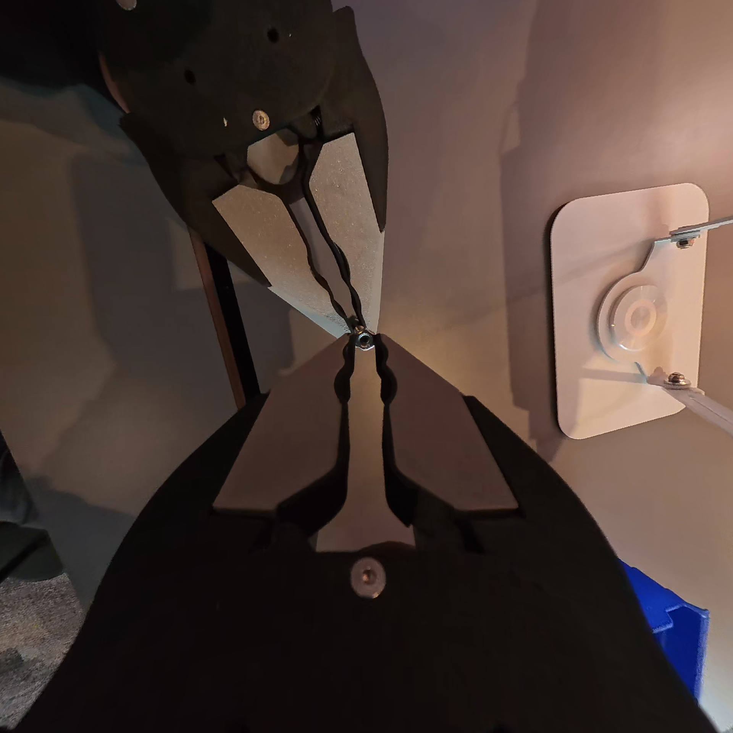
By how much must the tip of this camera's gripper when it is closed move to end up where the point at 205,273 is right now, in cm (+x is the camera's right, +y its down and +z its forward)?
(-11.8, -5.3, 7.3)

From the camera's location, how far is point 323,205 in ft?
0.439

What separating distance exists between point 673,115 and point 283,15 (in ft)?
1.177

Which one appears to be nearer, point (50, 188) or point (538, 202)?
point (50, 188)

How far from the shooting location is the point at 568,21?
0.239 m

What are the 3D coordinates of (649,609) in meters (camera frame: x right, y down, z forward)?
(0.230, 0.197, 0.250)

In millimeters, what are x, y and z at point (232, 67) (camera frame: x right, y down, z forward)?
(-45, -100, 102)

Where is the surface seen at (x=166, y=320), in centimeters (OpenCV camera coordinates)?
(-14.7, -3.4, 22.6)

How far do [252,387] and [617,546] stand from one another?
44.3cm

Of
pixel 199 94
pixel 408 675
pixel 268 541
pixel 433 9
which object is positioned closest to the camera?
pixel 408 675

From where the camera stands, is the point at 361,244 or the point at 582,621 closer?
the point at 582,621

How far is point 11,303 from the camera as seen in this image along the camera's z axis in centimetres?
20.6

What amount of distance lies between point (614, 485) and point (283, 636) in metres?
0.421

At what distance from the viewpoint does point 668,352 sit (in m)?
0.309

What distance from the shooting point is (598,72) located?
0.251m

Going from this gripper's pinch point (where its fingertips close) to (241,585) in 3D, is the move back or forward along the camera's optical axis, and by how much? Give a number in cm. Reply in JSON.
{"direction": "back", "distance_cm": 10.4}

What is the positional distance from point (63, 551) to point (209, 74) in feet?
1.105

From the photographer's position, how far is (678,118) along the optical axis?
10.69 inches

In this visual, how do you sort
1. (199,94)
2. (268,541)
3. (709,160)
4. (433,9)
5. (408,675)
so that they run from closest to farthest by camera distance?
(408,675)
(268,541)
(199,94)
(433,9)
(709,160)

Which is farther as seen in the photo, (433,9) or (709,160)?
(709,160)

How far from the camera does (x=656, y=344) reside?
304 millimetres

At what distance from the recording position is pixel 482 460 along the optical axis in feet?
0.245

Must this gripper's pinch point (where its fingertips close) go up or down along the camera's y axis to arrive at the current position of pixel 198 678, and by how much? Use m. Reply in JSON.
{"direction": "down", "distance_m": 0.055}

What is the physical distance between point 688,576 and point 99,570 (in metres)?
0.650

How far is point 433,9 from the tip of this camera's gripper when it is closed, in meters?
0.256

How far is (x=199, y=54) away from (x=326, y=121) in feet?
0.143

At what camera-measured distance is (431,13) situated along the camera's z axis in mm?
221
